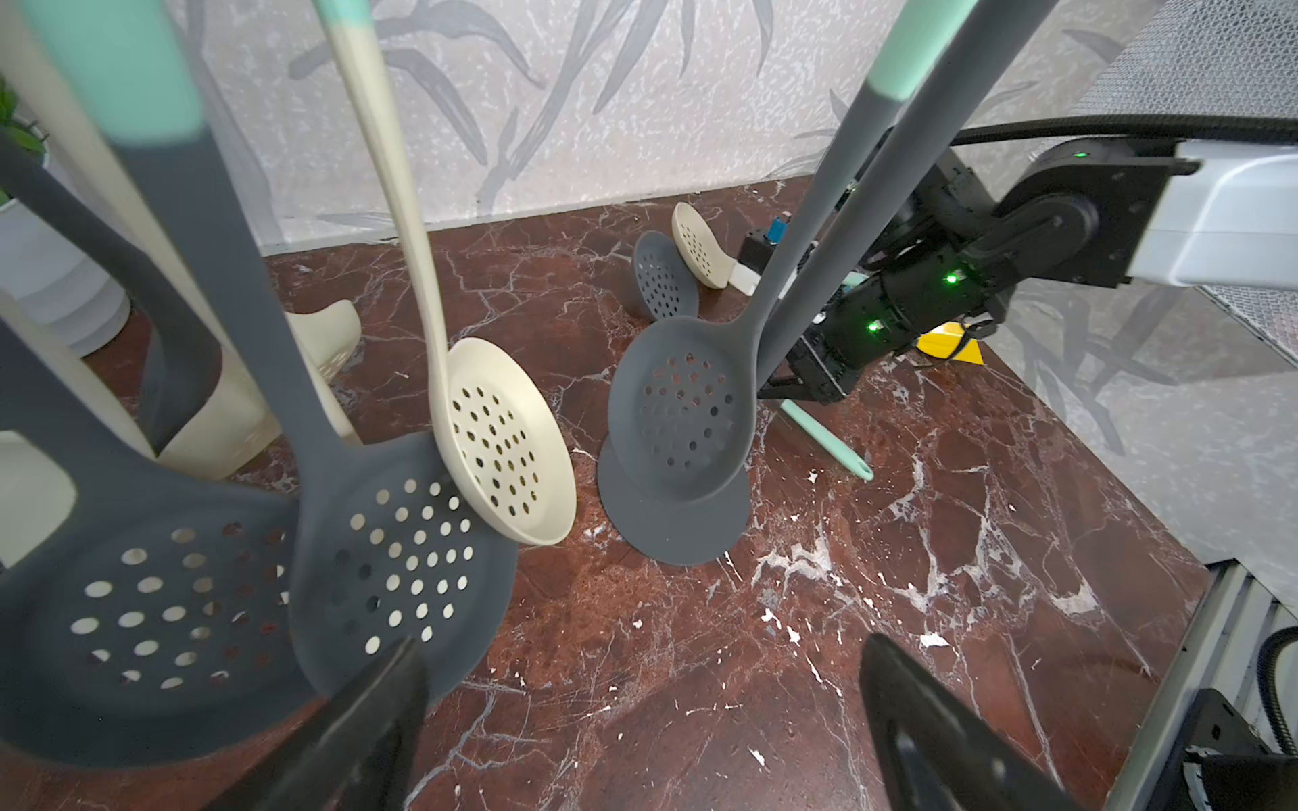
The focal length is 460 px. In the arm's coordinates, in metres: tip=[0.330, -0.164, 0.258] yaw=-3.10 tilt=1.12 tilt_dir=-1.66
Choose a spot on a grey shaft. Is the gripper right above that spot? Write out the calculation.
Grey shaft: at (998, 29)
Where the gripper would land: (543, 727)
Offset right in the image ≈ 0.092 m
Offset up in the image ≈ 0.156 m
Image right, in the arm's axes = (cos(yaw), sin(yaw)) = (cos(-3.10), sin(-3.10)) = (-0.999, -0.042)
Image up, in the arm's axes = (-sin(yaw), cos(yaw)) = (0.042, -0.999)
Move = offset right × image right + offset up × image up = 0.092 × (-0.999, -0.042) + 0.156 × (0.042, -0.999) = (-0.085, -0.160) m
New position = tip + move = (0.330, -0.164) + (-0.085, -0.160) = (0.245, -0.324) m
Length of the move = √((-0.085)² + (-0.160)²) = 0.181 m
Lined up (within 0.02 m)? 0.181 ≥ 0.02, so no
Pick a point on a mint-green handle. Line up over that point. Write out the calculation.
Mint-green handle: at (822, 434)
Where the gripper would land: (543, 727)
Offset right in the image ≈ 0.250 m
Offset up in the image ≈ 0.236 m
Image right, in the arm's axes = (cos(yaw), sin(yaw)) = (cos(-3.10), sin(-3.10)) = (-0.999, -0.042)
Image up, in the arm's axes = (-sin(yaw), cos(yaw)) = (0.042, -0.999)
Move = offset right × image right + offset up × image up = 0.250 × (-0.999, -0.042) + 0.236 × (0.042, -0.999) = (-0.240, -0.246) m
New position = tip + move = (0.330, -0.164) + (-0.240, -0.246) = (0.090, -0.410) m
Length of the move = √((-0.240)² + (-0.246)²) = 0.344 m
Lined up to begin with (within 0.02 m)? 0.344 ≥ 0.02, so no
